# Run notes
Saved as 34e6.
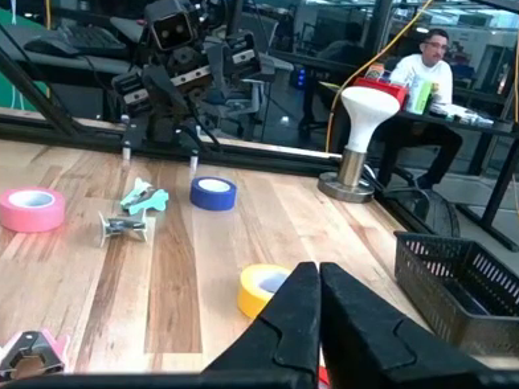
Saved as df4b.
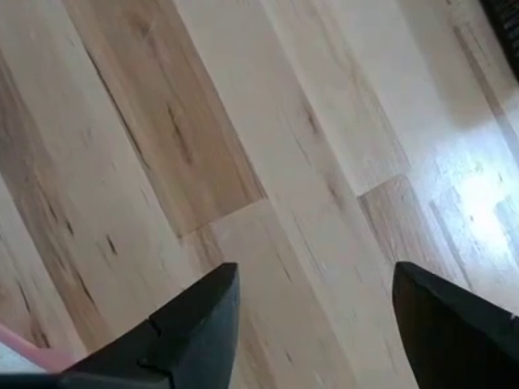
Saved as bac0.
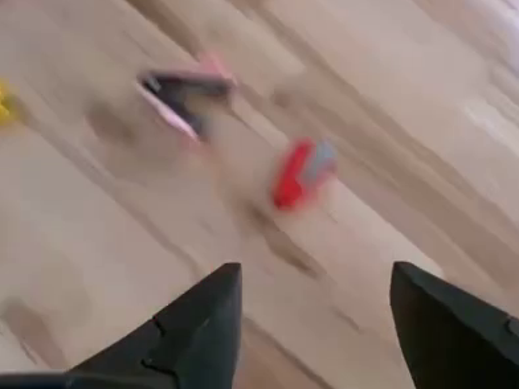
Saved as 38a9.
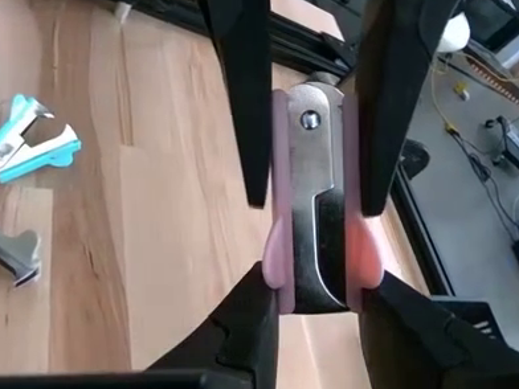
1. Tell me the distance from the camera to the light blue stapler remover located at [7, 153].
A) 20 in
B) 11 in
B
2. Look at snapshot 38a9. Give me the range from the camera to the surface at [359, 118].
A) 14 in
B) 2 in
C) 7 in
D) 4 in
D
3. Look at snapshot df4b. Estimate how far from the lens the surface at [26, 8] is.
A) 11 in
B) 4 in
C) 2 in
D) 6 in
D
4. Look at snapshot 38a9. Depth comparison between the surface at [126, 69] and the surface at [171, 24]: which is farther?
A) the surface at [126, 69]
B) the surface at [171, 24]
B
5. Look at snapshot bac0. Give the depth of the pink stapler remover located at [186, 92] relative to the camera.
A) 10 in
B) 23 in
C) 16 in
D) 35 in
A
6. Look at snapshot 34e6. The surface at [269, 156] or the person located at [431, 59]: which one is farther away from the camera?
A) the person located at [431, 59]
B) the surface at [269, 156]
A
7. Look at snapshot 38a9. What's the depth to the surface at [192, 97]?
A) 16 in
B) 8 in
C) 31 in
A
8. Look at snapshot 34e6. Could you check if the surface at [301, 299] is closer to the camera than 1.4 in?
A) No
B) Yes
A
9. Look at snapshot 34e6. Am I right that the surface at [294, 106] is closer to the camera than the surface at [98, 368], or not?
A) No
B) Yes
A
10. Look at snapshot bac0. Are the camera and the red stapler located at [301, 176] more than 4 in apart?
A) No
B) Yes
B
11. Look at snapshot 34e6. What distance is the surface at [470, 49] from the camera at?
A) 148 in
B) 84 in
A
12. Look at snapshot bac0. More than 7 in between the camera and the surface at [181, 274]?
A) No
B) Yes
B
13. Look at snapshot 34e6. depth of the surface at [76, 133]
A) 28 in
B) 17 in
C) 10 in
A
